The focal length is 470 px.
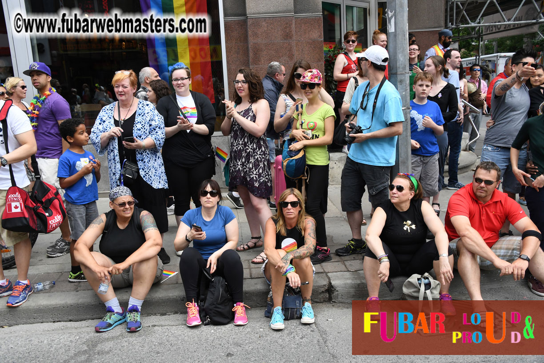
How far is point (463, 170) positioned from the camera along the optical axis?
8.25 m

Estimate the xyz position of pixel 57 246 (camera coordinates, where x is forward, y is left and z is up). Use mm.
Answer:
(5285, 2416, -727)

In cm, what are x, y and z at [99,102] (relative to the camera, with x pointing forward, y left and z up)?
(770, 282, 129)

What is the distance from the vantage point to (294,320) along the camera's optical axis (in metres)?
3.92

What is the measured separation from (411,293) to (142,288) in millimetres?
2234

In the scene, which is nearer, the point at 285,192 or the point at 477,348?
the point at 477,348

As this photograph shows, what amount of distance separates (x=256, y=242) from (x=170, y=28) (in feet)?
14.0

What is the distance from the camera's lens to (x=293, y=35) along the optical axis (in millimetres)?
7402

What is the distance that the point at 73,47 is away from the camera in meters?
7.63

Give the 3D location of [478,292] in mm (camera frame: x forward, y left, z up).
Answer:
(3818, -1681, -904)

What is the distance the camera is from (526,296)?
425cm

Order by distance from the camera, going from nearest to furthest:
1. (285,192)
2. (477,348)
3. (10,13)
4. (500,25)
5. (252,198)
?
(477,348)
(285,192)
(252,198)
(10,13)
(500,25)

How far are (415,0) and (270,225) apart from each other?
8188 mm

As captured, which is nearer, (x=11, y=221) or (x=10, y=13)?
(x=11, y=221)

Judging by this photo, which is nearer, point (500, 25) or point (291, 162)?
point (291, 162)

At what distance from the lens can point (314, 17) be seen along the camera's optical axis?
751 centimetres

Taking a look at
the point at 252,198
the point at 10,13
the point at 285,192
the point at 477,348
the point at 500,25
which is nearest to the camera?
the point at 477,348

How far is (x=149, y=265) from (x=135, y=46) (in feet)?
16.0

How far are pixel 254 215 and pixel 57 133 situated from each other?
99.0 inches

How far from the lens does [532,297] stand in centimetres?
421

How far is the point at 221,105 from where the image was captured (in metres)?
7.82

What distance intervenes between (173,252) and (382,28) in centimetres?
880

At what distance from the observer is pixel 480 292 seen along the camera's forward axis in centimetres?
389
